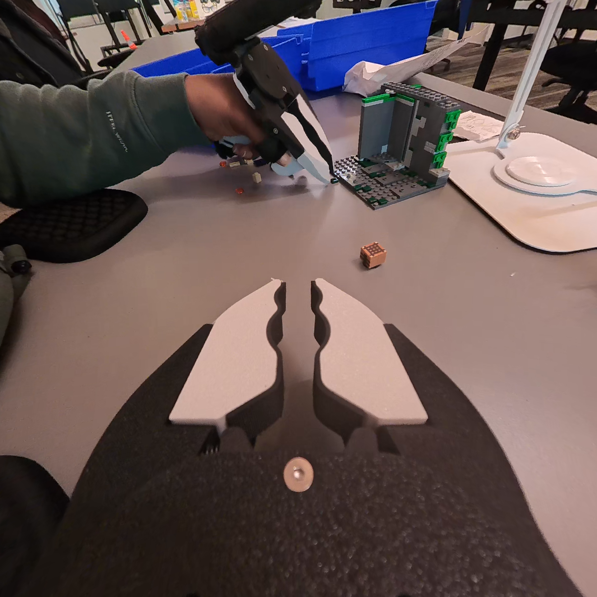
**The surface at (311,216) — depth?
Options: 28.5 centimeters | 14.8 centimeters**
28.5 centimeters

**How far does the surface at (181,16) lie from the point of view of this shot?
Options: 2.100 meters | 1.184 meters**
2.100 meters

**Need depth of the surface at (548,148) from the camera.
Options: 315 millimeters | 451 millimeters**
315 millimeters

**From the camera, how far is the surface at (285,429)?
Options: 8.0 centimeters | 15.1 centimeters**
15.1 centimeters

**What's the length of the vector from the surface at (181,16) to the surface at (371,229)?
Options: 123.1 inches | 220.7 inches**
123.1 inches

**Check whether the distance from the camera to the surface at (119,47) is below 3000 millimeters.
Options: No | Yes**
No

